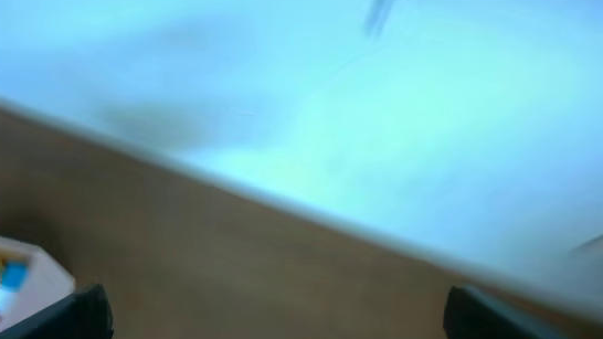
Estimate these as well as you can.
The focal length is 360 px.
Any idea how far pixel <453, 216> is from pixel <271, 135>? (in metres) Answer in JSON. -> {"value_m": 0.264}
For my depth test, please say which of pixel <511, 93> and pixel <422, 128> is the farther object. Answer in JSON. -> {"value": "pixel <422, 128>"}
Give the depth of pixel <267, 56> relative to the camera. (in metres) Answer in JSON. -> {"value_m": 0.374}
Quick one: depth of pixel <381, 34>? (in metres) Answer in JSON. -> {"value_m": 0.327}
